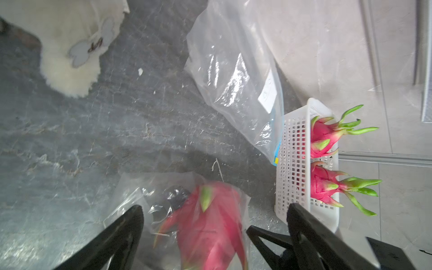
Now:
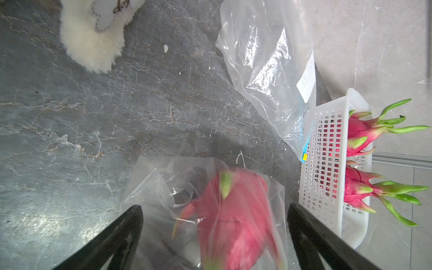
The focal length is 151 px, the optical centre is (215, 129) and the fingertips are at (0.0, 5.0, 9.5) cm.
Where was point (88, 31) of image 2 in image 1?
[66, 66]
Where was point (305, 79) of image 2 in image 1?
[266, 93]
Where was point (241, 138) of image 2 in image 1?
[215, 147]
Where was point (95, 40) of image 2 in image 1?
[72, 72]
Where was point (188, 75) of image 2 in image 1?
[162, 93]
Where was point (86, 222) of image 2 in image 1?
[65, 235]
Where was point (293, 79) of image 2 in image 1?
[254, 94]
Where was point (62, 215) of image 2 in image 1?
[41, 230]
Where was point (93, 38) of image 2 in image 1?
[71, 71]
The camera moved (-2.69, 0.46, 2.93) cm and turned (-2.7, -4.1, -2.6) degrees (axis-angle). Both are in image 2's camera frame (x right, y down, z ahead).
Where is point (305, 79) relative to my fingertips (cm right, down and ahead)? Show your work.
Match in image 1: (266, 93)
Lens distortion: small
Corrected for the turn = (266, 93) rotated by (2.7, 4.1, 2.6) degrees = (281, 87)
Parallax in x = 281 − 305 = -24 px
Pixels from centre = 281 − 215 = 66 px
Depth = (focal length × move right − pixels from centre × move ahead) / parallax = (151 × (-2.69) − 66 × 2.93) / (-24) = (-406.19 − 193.38) / (-24) = -599.57 / (-24) = 25.0 cm
Right of the camera ≈ 14.9 cm
Down from the camera ≈ -7.7 cm
Offset = (right, down, depth) − fingertips = (14.9, -7.7, 25.0) − (0.0, 5.0, 9.5) = (14.9, -12.7, 15.5) cm
Between the fingers? no
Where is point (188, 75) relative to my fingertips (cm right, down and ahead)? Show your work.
Match in image 1: (162, 93)
Lens distortion: small
Corrected for the turn = (162, 93) rotated by (2.7, 4.1, 2.6) degrees = (175, 84)
Parallax in x = 175 − 188 = -13 px
Pixels from centre = 175 − 215 = -40 px
Depth = (focal length × move right − pixels from centre × move ahead) / parallax = (151 × (-2.69) − (-40) × 2.93) / (-13) = (-406.19 − (-117.2)) / (-13) = -288.99 / (-13) = 22.2 cm
Right of the camera ≈ -3.9 cm
Down from the camera ≈ -7.4 cm
Offset = (right, down, depth) − fingertips = (-3.9, -7.4, 22.2) − (0.0, 5.0, 9.5) = (-3.9, -12.4, 12.7) cm
Between the fingers? no
